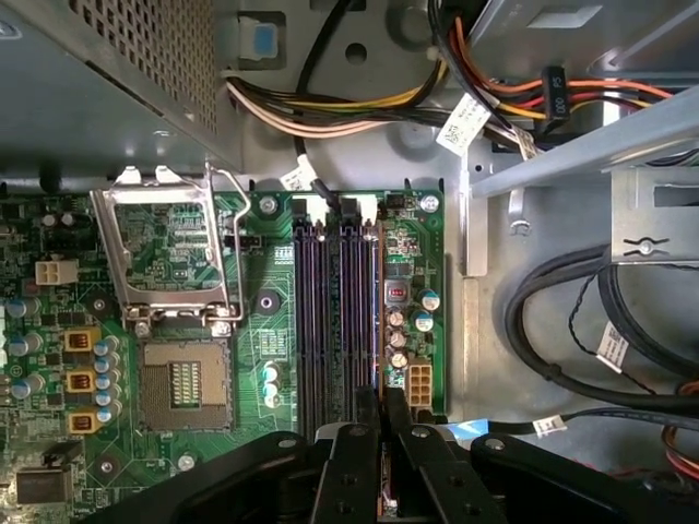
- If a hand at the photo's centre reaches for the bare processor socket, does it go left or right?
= left
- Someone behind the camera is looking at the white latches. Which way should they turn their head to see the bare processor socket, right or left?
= left
